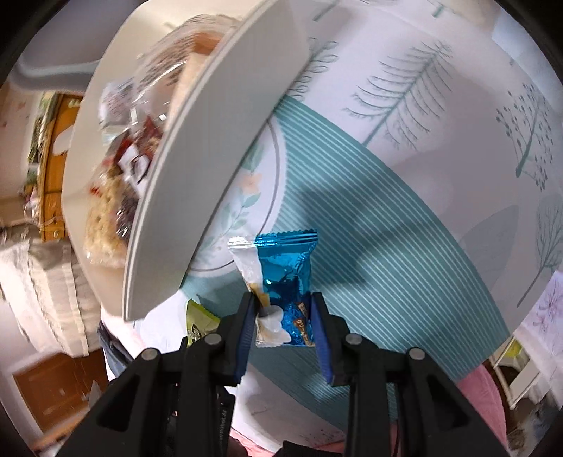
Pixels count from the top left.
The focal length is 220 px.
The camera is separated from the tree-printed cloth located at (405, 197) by 12.8cm.
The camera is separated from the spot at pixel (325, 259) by 15.8cm.
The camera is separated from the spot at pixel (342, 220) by 14.8cm.
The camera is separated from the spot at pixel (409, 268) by 13.5cm.
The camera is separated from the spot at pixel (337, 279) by 15.7cm.
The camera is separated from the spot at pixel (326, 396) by 18.4cm.
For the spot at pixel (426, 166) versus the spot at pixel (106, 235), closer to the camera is the spot at pixel (426, 166).
